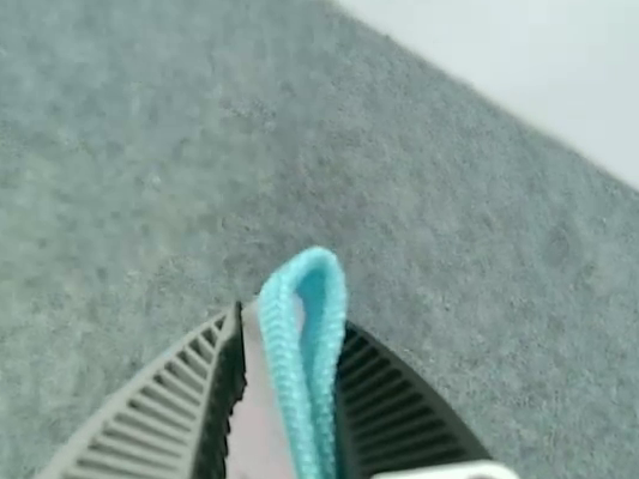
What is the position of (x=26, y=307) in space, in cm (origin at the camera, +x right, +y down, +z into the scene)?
(-12.1, 2.8, 22.4)

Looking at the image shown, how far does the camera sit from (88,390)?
22.8cm

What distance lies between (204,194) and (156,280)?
45 mm

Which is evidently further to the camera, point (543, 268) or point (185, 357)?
point (543, 268)

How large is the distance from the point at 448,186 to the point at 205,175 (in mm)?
129

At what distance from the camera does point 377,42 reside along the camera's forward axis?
28.6 centimetres

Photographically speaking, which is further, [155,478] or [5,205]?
[5,205]

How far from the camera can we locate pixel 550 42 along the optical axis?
32.2 centimetres

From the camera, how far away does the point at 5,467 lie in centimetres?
21.6

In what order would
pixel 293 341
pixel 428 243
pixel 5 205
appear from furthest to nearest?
pixel 428 243
pixel 5 205
pixel 293 341

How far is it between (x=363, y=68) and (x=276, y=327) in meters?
0.208

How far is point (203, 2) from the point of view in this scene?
259 mm

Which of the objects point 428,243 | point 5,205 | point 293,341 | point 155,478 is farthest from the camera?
point 428,243

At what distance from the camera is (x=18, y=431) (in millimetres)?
219

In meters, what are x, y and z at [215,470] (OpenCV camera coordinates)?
(-0.018, 0.040, 0.093)

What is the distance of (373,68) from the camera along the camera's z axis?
0.932 feet

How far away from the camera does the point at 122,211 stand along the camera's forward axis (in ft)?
0.784

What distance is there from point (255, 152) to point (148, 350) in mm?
104

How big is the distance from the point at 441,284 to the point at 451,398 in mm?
60

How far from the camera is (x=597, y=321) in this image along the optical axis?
1.040 feet

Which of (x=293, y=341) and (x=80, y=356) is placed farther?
(x=80, y=356)

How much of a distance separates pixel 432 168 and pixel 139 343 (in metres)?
0.171

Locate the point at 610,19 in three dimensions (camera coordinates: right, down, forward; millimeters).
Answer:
(178, -134, 338)
